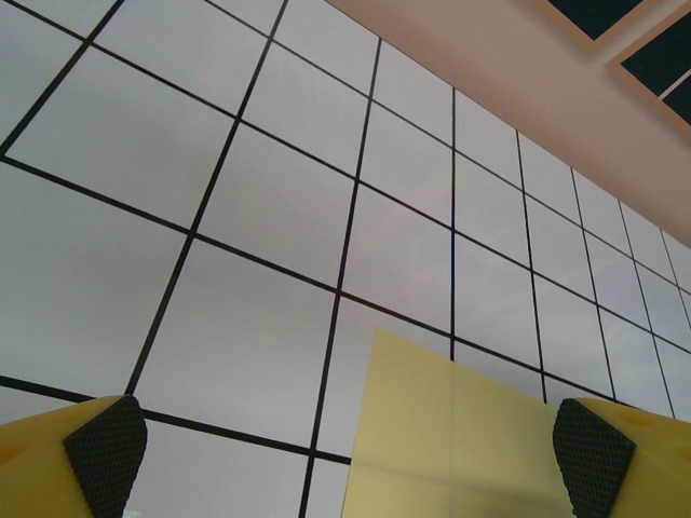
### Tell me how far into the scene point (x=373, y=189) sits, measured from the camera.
approximately 34.3 cm

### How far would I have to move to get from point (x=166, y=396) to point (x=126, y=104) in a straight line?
approximately 17.8 cm

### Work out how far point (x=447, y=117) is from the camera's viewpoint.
approximately 44.5 cm

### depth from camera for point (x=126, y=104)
approximately 26.2 cm

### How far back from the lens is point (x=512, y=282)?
approximately 38.8 cm

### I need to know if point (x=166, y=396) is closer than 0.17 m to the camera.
no

